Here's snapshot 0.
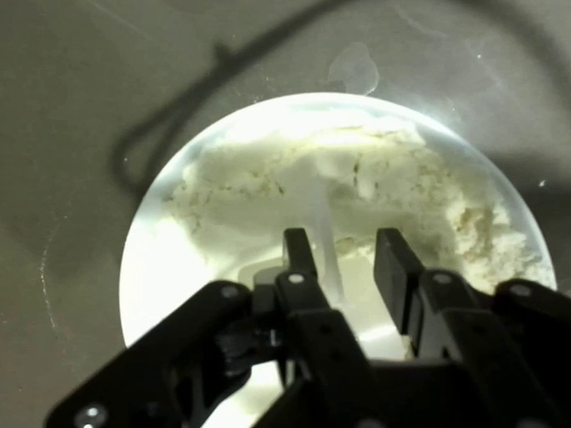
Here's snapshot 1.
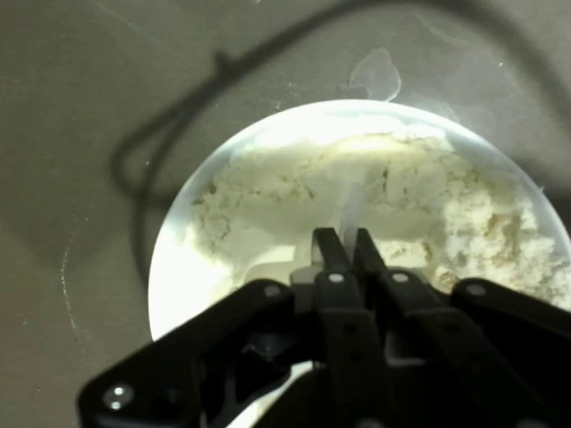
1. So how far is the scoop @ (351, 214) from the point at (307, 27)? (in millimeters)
112 mm
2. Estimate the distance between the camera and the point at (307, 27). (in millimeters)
240 mm
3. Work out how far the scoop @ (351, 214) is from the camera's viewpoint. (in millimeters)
183 mm
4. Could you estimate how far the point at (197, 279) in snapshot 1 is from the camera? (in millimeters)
196 mm
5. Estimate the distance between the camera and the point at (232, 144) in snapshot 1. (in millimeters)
183 mm
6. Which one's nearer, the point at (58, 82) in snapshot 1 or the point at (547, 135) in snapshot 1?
the point at (547, 135) in snapshot 1
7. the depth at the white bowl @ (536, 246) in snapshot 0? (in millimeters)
164 mm
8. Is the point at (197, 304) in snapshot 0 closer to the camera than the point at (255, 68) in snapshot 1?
yes
